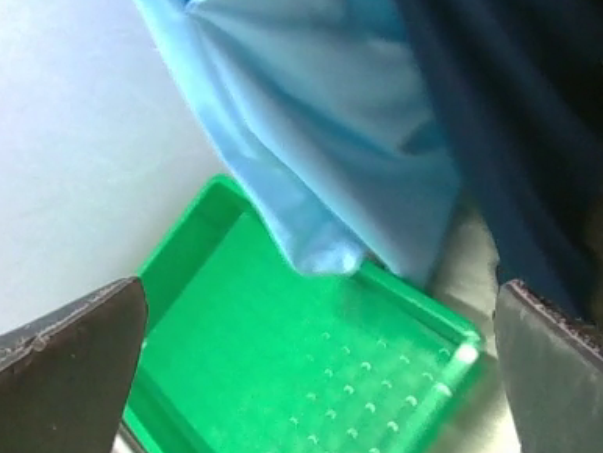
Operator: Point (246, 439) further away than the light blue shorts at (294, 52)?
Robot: Yes
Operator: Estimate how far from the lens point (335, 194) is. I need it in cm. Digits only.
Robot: 45.6
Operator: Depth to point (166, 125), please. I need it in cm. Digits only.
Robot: 69.0
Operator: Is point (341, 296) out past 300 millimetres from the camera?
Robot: Yes
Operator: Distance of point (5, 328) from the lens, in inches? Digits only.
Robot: 25.7
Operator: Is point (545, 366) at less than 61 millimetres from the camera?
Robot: No
